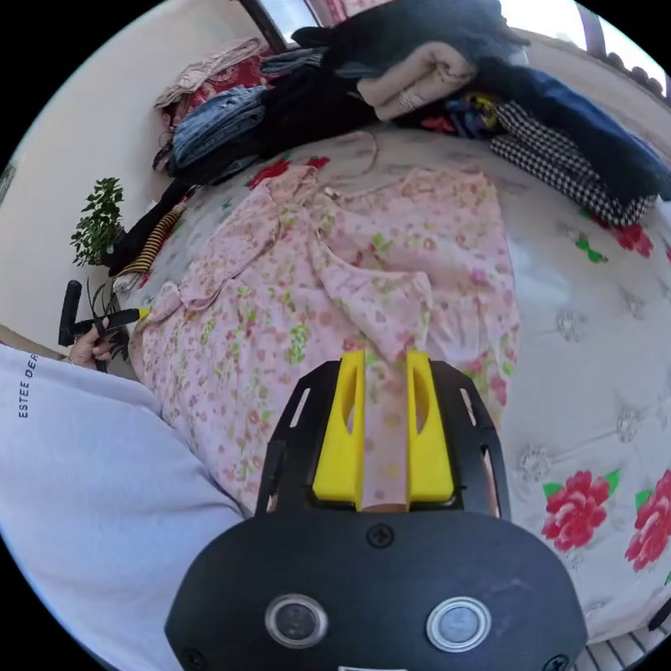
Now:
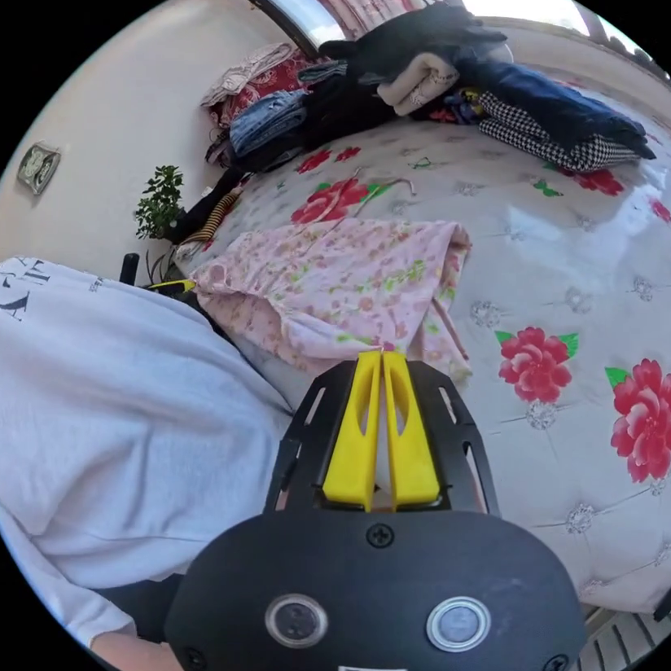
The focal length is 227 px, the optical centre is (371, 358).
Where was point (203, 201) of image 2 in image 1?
[142, 221]
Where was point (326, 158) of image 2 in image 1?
[284, 170]
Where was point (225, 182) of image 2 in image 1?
[168, 196]
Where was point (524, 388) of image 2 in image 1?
[563, 538]
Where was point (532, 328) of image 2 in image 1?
[581, 471]
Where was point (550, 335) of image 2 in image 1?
[596, 475]
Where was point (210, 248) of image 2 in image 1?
[148, 283]
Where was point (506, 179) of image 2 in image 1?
[541, 228]
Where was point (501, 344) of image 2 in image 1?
[548, 497]
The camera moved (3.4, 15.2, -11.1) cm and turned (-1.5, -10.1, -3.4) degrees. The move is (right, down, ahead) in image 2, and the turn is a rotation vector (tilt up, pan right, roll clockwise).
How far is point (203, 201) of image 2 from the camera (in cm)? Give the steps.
Match in image 1: (142, 221)
Lens distortion: too large to triangulate
Estimated depth ≈ 77.4 cm
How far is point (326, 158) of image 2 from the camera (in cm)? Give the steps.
Match in image 1: (284, 170)
Lens distortion: too large to triangulate
Estimated depth ≈ 58.3 cm
